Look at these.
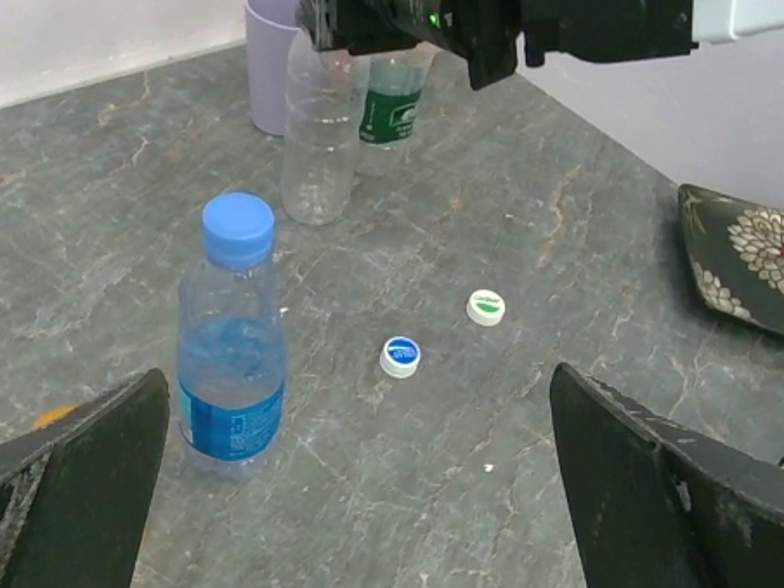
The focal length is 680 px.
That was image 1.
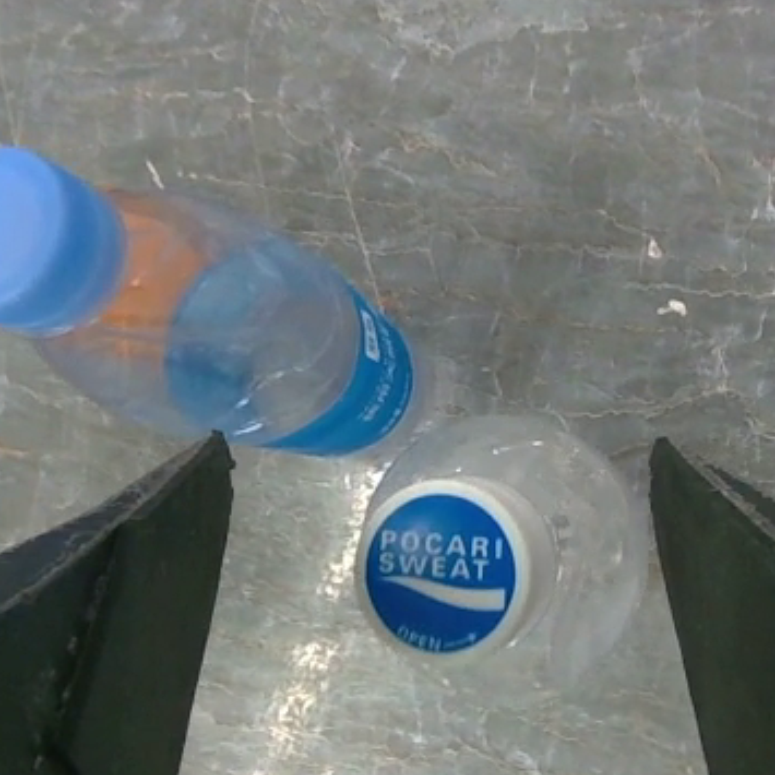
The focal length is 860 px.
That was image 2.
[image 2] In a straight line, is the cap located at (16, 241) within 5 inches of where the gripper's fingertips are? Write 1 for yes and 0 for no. 1
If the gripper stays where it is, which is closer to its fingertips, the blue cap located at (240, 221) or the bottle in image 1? The blue cap
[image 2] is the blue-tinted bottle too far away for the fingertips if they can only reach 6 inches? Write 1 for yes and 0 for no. 0
